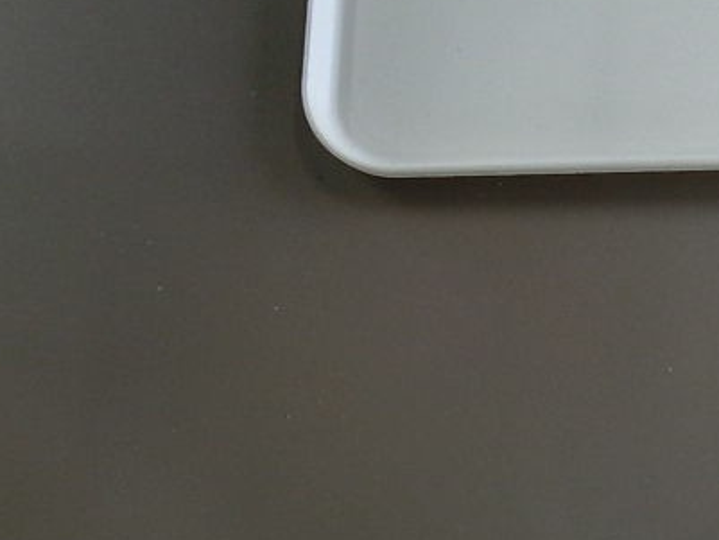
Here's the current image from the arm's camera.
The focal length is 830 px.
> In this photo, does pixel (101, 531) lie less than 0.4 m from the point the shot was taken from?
Yes.
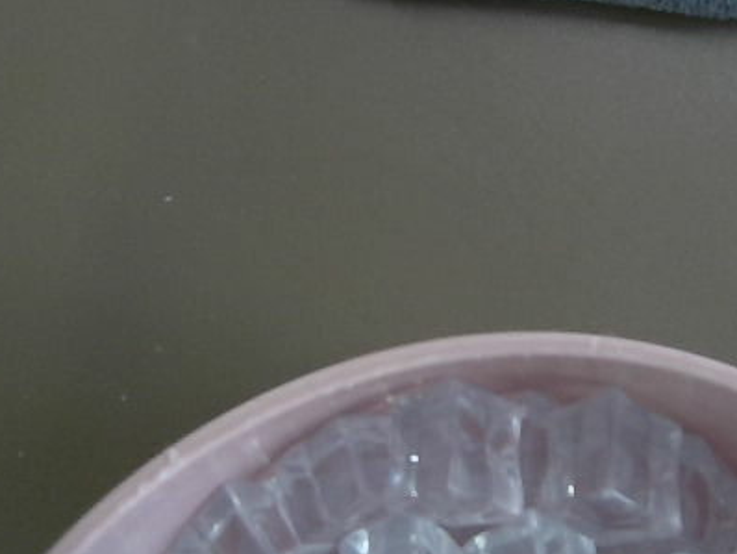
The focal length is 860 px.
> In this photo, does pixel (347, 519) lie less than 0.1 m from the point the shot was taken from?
No.
